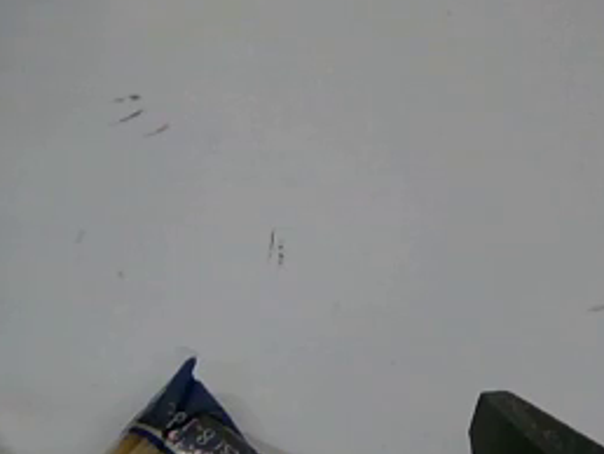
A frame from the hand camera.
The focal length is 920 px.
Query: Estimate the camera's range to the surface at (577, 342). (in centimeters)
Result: 33.1 cm
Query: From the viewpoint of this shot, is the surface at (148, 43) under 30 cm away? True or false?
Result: false
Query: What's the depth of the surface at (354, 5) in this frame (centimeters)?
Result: 44.5 cm
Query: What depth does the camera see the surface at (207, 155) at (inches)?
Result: 14.6 in
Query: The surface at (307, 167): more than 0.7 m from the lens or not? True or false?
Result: false
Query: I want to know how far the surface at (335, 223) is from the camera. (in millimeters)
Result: 354 mm
